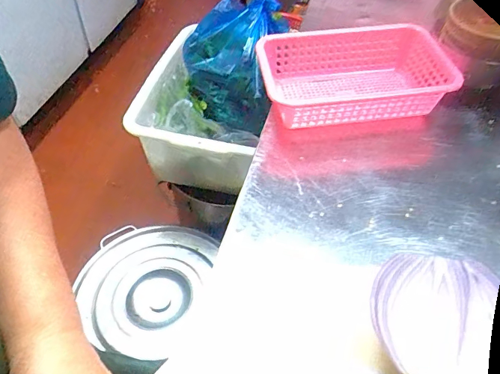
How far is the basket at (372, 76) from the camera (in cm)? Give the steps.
Endpoints: (264, 87), (458, 68)
Actual span ≈ 26.4 cm
Span in the image = √((458 - 264)² + (87 - 68)²) = 195 px
Focal length ≈ 430 px
Distance = focal length · actual span / span in the image = 430 · 26.4 / 195 = 58.2 cm
